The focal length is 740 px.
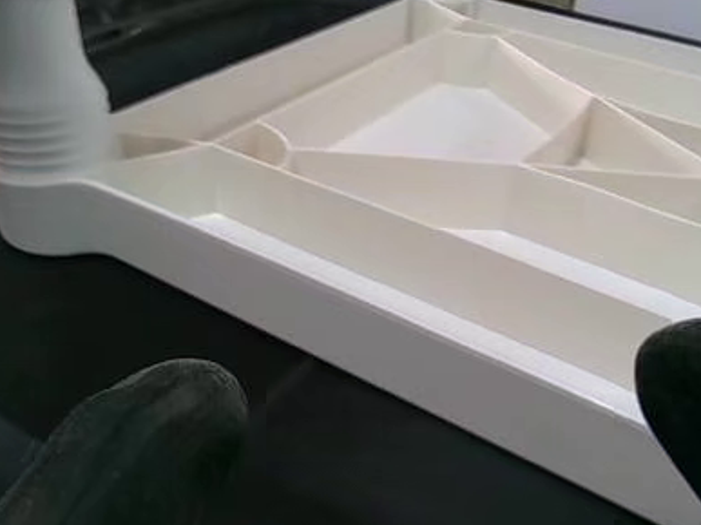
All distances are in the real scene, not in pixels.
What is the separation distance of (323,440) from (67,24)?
143mm

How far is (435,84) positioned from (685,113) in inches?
4.69

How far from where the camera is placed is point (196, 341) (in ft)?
0.697

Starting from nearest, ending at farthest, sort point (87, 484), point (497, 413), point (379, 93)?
point (87, 484) → point (497, 413) → point (379, 93)

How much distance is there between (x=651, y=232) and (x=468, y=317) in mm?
73

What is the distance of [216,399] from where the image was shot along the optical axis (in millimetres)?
91

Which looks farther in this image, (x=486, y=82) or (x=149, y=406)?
(x=486, y=82)

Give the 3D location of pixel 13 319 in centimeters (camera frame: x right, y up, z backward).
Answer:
(-9.8, -1.7, -21.8)

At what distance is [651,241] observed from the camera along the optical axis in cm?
22.5

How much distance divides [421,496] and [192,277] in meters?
0.096

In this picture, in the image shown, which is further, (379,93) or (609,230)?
(379,93)

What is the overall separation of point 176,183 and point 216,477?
175 mm

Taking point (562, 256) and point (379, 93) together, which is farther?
point (379, 93)

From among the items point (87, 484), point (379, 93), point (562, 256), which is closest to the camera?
point (87, 484)

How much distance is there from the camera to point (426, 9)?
0.394 m

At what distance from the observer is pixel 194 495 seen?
0.253 ft

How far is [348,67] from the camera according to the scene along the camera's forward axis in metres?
0.355

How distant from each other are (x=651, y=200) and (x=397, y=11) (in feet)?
0.653

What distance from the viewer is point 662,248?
0.733 ft

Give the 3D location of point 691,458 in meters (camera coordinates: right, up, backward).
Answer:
(0.041, -0.024, -0.085)

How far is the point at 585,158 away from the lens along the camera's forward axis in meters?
0.304

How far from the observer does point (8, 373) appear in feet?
0.653

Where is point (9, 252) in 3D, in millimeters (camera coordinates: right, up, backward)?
(-111, 3, -246)
